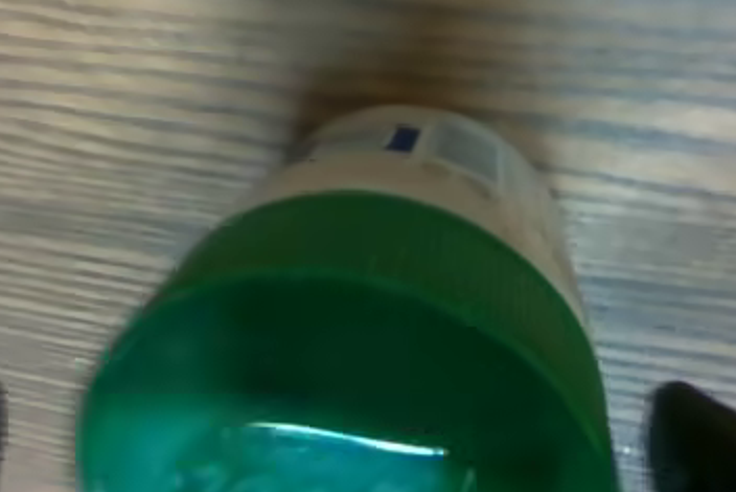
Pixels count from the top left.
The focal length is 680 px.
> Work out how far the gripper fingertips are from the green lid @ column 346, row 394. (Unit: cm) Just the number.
2.7
